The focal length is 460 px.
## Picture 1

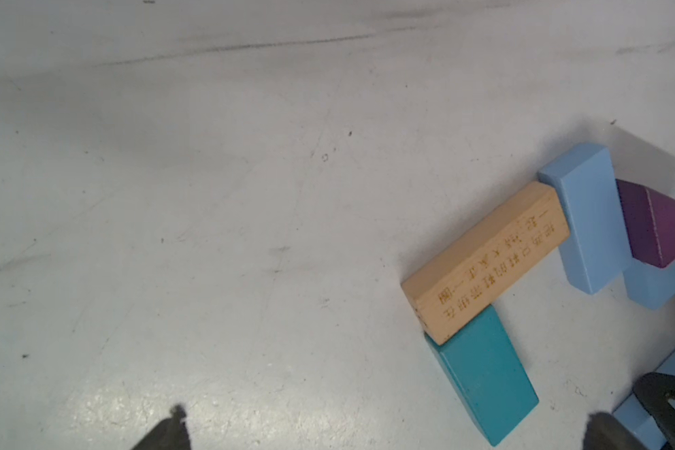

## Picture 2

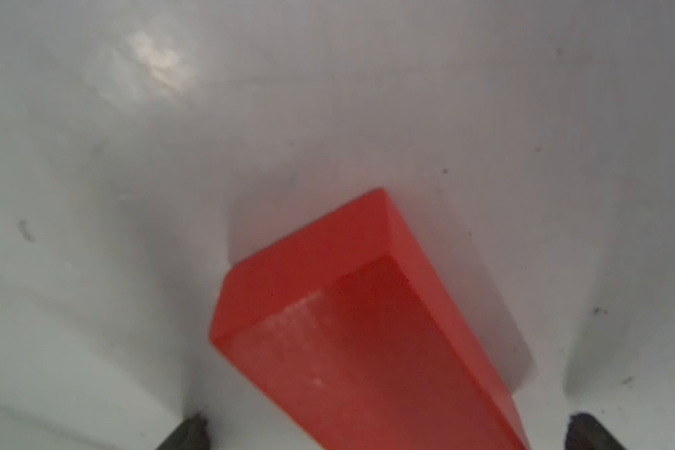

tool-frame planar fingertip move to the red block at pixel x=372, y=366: right: 0.1 centimeters / up: 3.1 centimeters
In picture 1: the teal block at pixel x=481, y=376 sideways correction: right: 4.9 centimeters
